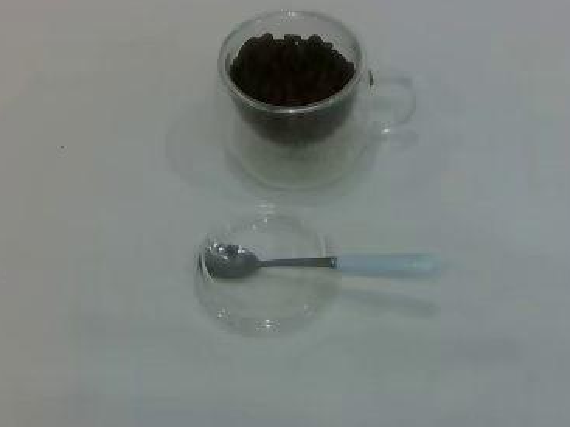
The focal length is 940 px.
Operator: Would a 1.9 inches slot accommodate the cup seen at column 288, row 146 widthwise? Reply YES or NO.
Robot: NO
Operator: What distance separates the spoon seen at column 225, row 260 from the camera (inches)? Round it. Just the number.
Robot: 22
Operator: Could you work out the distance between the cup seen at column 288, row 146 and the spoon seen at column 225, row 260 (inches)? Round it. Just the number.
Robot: 3
